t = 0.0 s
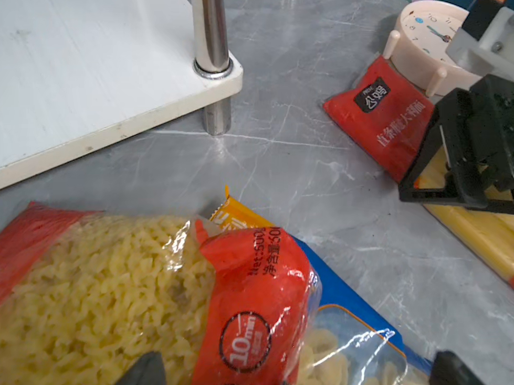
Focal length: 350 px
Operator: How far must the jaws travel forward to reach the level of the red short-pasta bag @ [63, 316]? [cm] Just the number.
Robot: 5
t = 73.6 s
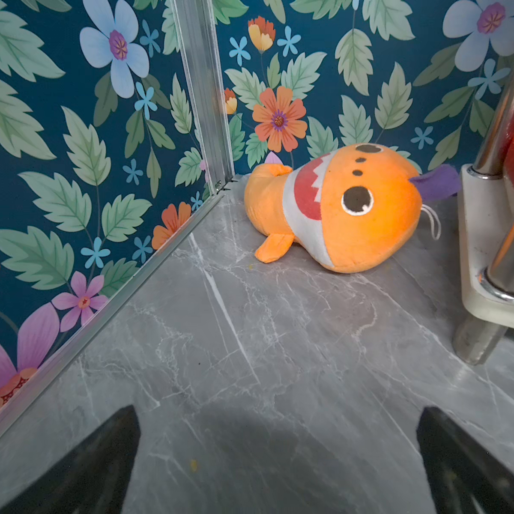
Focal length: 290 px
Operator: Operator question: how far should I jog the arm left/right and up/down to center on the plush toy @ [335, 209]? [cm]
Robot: right 5, up 2
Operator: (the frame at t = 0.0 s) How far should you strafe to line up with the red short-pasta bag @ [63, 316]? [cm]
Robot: left 11
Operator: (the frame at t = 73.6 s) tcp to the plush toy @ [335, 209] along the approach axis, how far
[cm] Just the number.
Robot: 16
